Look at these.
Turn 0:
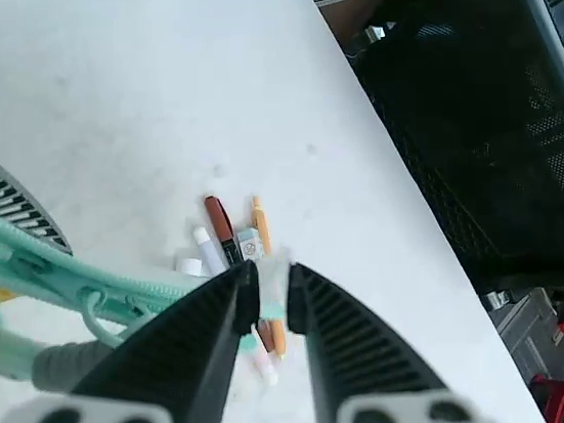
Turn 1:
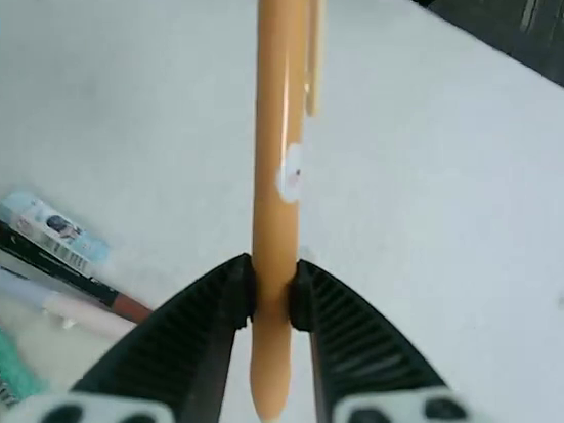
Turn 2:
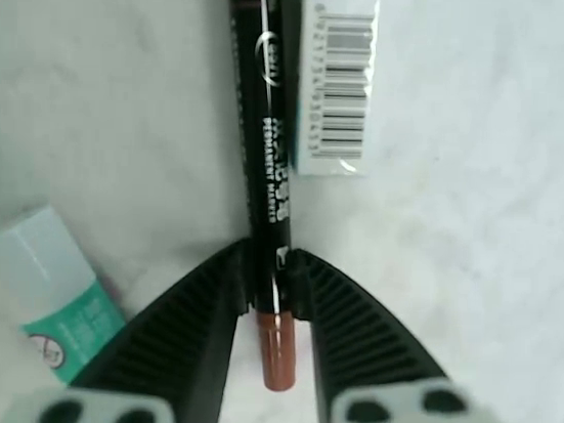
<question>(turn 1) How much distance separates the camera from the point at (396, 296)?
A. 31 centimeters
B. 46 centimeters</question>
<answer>A</answer>
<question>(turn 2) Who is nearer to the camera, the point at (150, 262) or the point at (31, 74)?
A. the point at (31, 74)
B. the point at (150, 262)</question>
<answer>A</answer>
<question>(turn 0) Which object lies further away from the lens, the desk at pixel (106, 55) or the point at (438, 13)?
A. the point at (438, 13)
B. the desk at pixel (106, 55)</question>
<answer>A</answer>
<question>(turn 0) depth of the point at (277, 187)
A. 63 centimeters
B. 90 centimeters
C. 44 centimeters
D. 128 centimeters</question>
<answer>C</answer>
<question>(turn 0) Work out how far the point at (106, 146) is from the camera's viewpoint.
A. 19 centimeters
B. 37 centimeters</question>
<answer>B</answer>
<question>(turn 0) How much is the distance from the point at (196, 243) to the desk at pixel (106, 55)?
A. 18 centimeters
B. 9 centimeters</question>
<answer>A</answer>
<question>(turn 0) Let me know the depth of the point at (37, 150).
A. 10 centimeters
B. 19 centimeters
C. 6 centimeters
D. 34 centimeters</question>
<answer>D</answer>
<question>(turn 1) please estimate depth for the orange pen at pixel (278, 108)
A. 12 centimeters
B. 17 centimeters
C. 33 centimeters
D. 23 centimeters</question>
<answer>A</answer>
